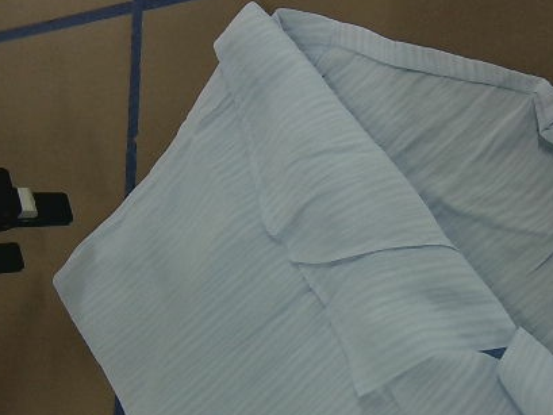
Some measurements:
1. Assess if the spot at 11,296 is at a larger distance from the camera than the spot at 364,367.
yes
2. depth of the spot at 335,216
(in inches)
14.9
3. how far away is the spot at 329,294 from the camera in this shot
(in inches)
14.9
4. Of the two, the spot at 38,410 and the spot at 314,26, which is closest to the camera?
spot at 314,26
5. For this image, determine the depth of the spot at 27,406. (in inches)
19.4
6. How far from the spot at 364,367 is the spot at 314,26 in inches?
8.4
